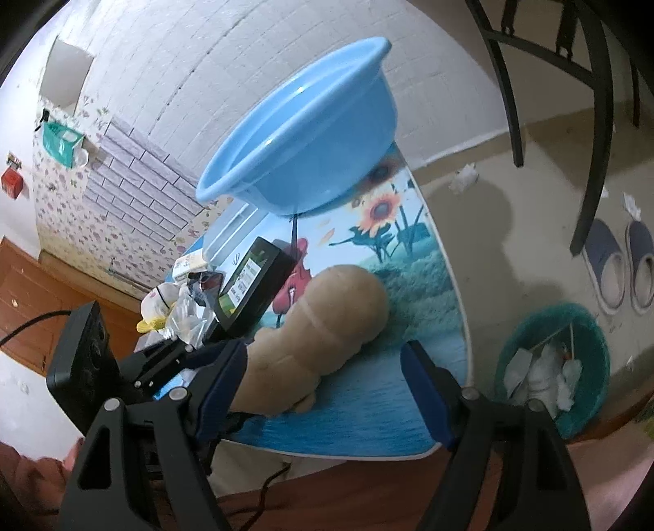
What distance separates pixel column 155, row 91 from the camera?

19.5in from the camera.

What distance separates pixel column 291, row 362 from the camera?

5.1in from the camera.

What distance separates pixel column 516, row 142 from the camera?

21.7in from the camera.

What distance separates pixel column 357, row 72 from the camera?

4.7in from the camera.

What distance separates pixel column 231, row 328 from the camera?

8.2in from the camera.

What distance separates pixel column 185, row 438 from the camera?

2.0in from the camera.

